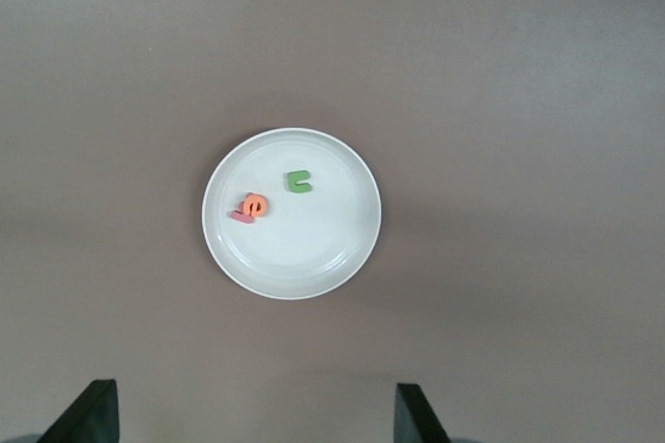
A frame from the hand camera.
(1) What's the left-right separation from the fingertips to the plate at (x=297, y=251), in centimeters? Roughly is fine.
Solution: right by 2 centimeters
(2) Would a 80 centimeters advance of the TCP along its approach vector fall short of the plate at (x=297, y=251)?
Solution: no
